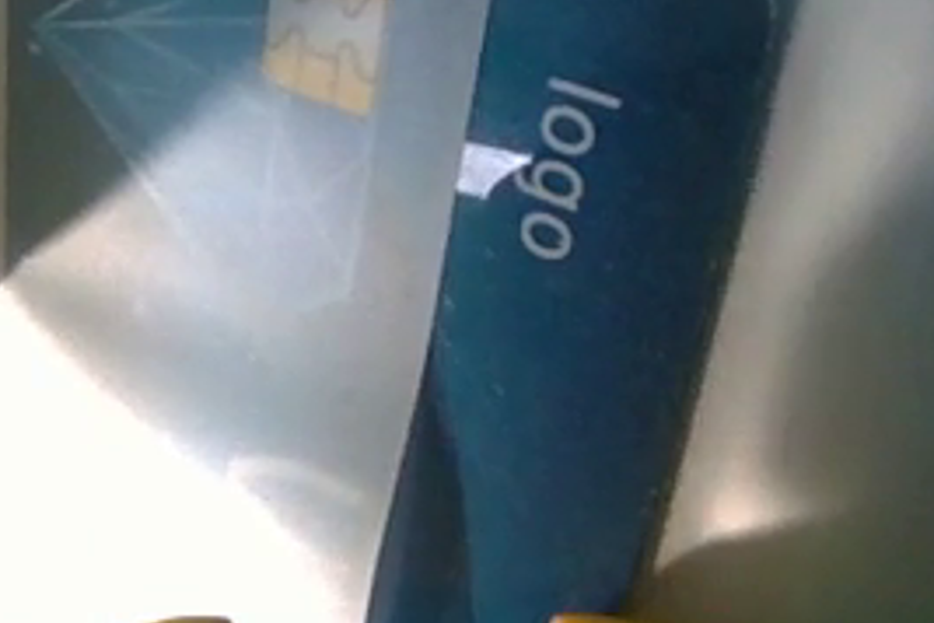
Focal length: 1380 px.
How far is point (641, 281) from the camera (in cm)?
8.0
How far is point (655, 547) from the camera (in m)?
0.087
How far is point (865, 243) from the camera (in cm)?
7.3
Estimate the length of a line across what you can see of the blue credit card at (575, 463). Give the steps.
Real size ~ 1.7 cm
Opposite edges: (415, 432), (669, 482)
Apparent size = sqrt((669 - 415)**2 + (482 - 432)**2) = 259 px
